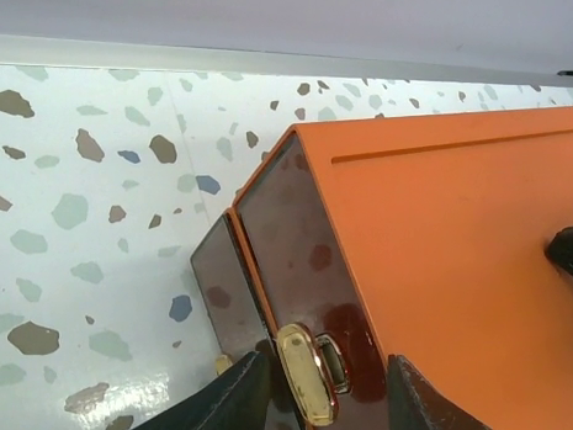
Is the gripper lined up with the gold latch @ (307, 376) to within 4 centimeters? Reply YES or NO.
YES
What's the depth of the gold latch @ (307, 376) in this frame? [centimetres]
17.1 centimeters
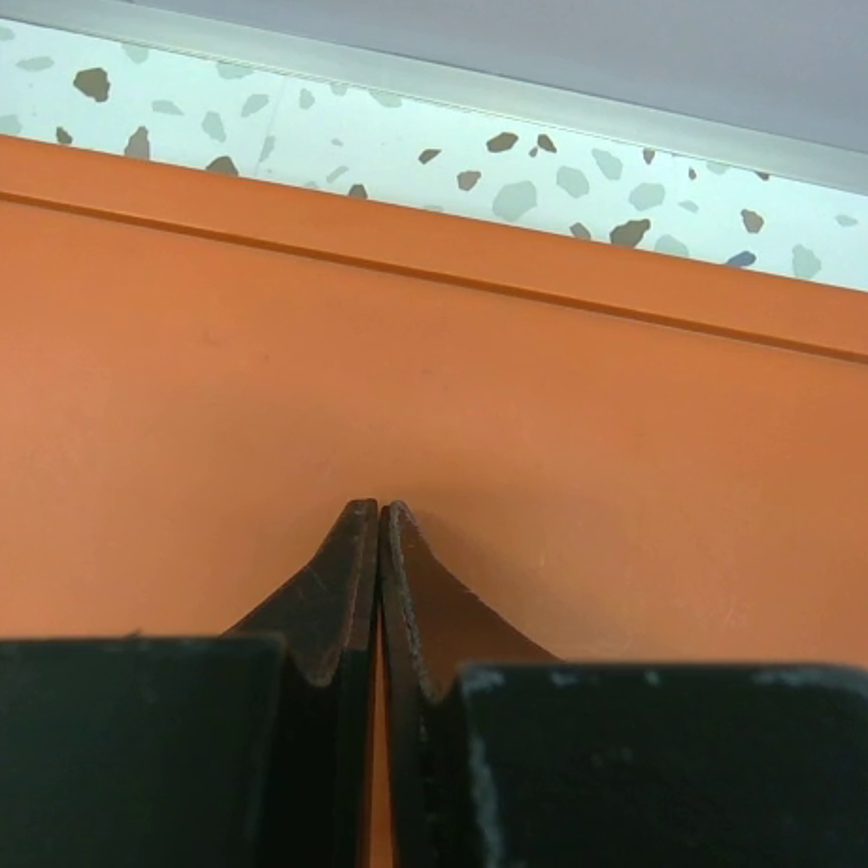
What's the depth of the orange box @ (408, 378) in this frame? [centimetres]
15.6 centimeters
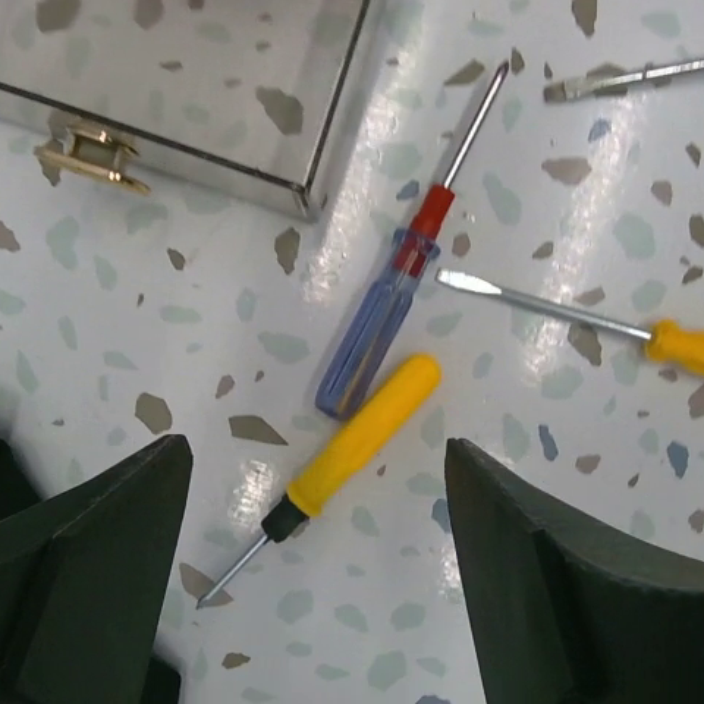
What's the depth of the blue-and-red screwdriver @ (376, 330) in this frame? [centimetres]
23.5 centimeters
